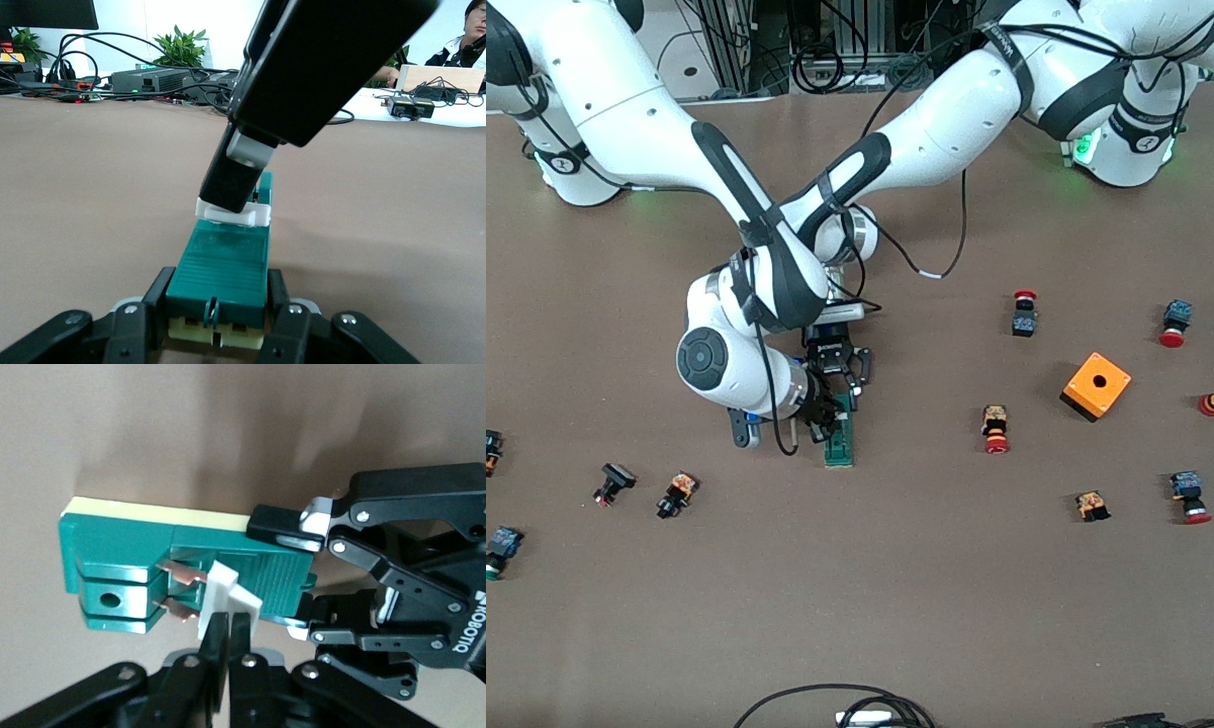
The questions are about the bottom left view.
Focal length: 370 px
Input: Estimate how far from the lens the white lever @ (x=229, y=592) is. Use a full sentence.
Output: The white lever @ (x=229, y=592) lies at roughly 6.1 in from the camera.
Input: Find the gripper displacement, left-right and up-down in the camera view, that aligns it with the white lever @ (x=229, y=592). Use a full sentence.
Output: To center the white lever @ (x=229, y=592) on the tool axis, the gripper moves 0.0 in right and 0.9 in up.
